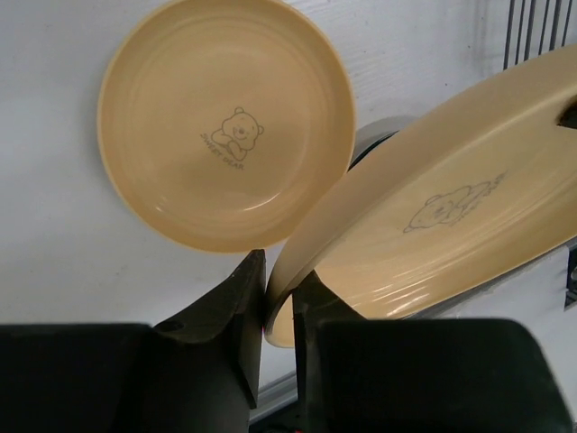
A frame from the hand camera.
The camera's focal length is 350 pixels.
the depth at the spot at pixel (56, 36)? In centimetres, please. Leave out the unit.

23.7

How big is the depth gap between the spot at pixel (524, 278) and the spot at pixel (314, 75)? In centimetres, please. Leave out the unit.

21.9

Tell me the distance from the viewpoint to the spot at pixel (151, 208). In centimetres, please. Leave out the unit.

27.1

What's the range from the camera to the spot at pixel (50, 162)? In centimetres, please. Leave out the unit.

26.3

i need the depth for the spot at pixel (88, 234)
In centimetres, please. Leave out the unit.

29.1

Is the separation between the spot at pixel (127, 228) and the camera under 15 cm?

no

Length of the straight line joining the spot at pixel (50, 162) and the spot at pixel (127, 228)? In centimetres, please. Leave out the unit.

7.5

